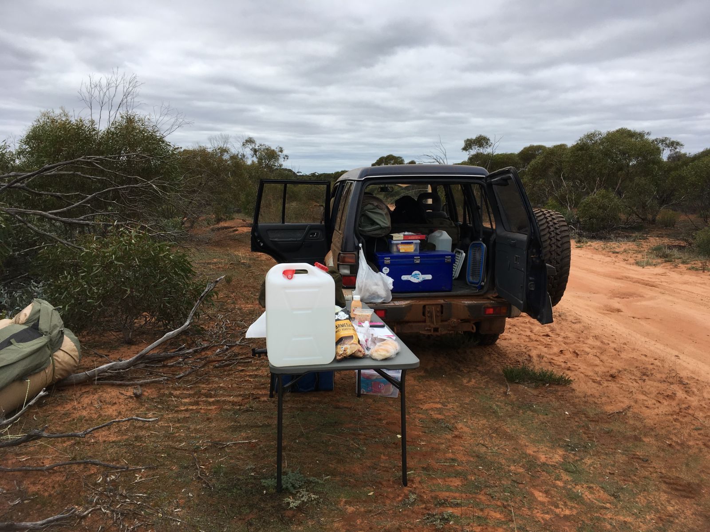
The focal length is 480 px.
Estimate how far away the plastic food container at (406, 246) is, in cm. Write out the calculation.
Edges: (389, 246), (419, 246)
Physical span ≈ 28.7 cm
Span in the image = 419 - 389 = 30 px
Distance = focal length × physical span / span in the image = 480 × 28.7 / 30 = 459.2 cm
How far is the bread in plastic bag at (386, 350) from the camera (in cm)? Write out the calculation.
Edges: (369, 354), (399, 345)
Physical span ≈ 18.2 cm
Span in the image = √((399 - 369)² + (354 - 345)²) = 31 px
Distance = focal length × physical span / span in the image = 480 × 18.2 / 31 = 281.8 cm
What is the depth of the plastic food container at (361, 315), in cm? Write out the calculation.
Edges: (350, 313), (372, 313)
Physical span ≈ 15.3 cm
Span in the image = 372 - 350 = 22 px
Distance = focal length × physical span / span in the image = 480 × 15.3 / 22 = 333.8 cm
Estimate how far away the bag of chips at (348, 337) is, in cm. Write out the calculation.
Edges: (342, 309), (348, 357)
Physical span ≈ 28.2 cm
Span in the image = √((348 - 342)² + (357 - 309)²) = 48 px
Distance = focal length × physical span / span in the image = 480 × 28.2 / 48 = 282.0 cm
